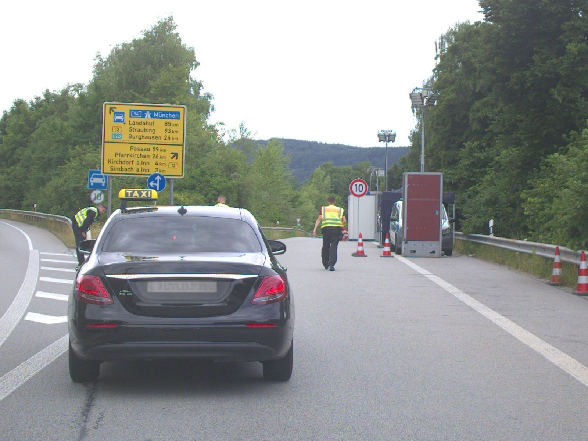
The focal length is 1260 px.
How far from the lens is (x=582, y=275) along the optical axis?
24.5 m

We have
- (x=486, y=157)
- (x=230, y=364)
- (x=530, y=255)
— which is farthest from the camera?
(x=486, y=157)

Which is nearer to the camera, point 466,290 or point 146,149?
point 466,290

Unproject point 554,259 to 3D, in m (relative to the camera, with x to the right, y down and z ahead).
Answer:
(5.96, 0.89, 28.92)

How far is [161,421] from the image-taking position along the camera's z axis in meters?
8.76

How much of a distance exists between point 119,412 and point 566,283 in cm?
1721

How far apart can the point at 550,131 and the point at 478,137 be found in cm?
1809

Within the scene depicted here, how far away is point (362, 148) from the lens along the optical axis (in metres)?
40.6

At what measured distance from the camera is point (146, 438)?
8.07 m

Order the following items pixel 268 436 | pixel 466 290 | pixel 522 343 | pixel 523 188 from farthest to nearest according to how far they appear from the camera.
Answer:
1. pixel 523 188
2. pixel 466 290
3. pixel 522 343
4. pixel 268 436

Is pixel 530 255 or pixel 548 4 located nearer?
pixel 530 255

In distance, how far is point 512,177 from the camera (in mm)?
52077

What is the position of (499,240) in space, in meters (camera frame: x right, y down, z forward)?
(6.48, 0.62, 39.76)

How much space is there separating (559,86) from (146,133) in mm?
17807

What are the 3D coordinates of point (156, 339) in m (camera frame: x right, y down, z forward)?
(-1.02, 0.87, 9.33)

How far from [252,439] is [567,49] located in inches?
1290

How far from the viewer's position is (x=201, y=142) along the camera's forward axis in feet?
200

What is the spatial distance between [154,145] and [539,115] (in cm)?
1625

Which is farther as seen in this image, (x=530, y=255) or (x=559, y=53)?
(x=559, y=53)

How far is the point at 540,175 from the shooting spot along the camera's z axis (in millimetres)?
40503

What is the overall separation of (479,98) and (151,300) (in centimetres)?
5033

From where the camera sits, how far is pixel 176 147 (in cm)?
5061

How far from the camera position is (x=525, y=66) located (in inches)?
1647
